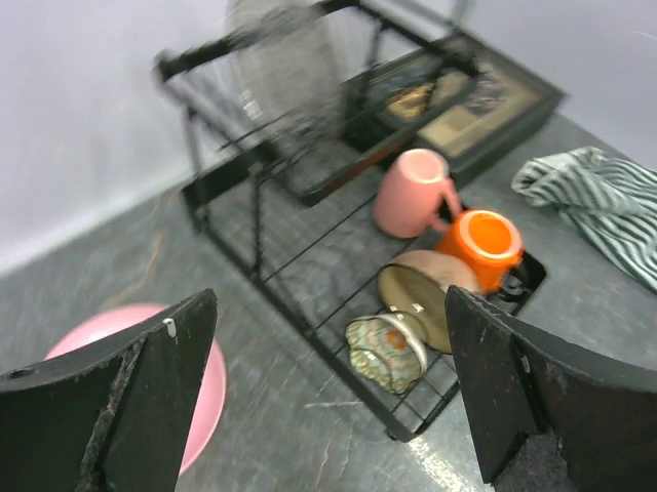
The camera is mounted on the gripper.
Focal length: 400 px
Sliding the pink plate near (106, 323) straight sideways out of the frame, which way is the shorter trip, right or left?
left
If the image were rotated a full 360 degrees, which side would the pink plate near (106, 323) be on, left or right?
left
